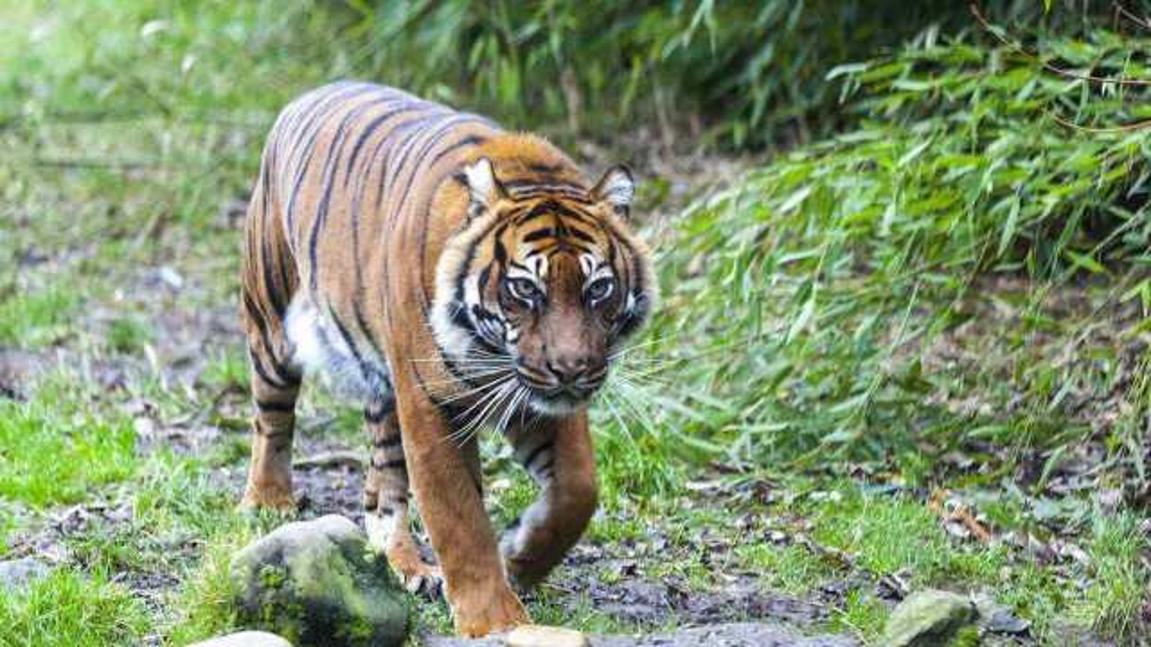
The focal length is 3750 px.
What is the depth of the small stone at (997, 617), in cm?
914.8
